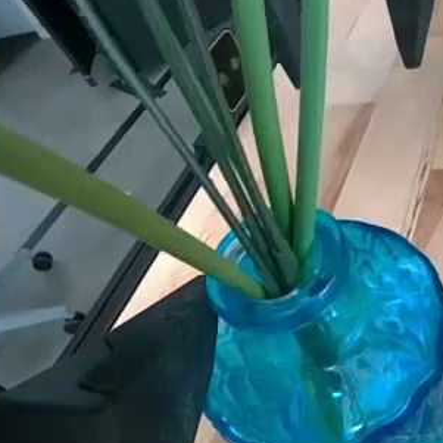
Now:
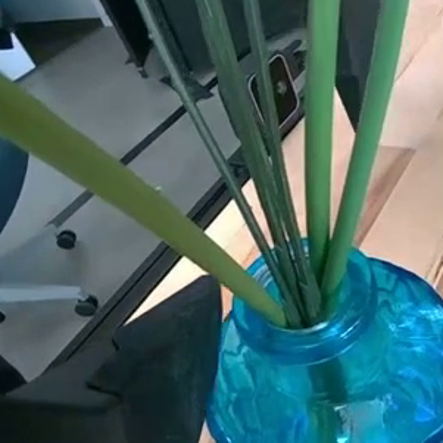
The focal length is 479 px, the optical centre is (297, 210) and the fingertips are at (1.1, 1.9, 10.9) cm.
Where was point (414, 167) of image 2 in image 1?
[376, 119]
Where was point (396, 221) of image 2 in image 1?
[367, 173]
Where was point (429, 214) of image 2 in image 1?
[397, 161]
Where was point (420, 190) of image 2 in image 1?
[385, 140]
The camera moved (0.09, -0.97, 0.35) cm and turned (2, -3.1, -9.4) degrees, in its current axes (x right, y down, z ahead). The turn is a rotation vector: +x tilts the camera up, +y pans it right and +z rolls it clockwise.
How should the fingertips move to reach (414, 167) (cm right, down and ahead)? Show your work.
Match in image 1: (376, 119)
Lens distortion: small
Corrected for the turn = (376, 119) rotated by (-2, 3.1, 9.4) degrees = (415, 152)
Shift in y = 152 - 167 = -15 px
Pixels from centre = 152 - 210 = -58 px
Depth = (focal length × move down - pixels from centre × move ahead) / shift = (479 × (-0.97) - (-58) × 0.35) / (-15) = (-464.63 - (-20.3)) / (-15) = -444.33 / (-15) = 29.6 cm
Right of the camera = (x - centre x) × depth / focal length = (414 - 297) × 29.6 / 479 = 7.2 cm
Down from the camera = (y - centre y) × depth / focal length = (167 - 210) × 29.6 / 479 = -2.7 cm
Offset = (right, down, depth) - fingertips = (7.2, -2.7, 29.6) - (1.1, 1.9, 10.9) = (6.1, -4.6, 18.7) cm
Would the fingertips close on that exact spot? no
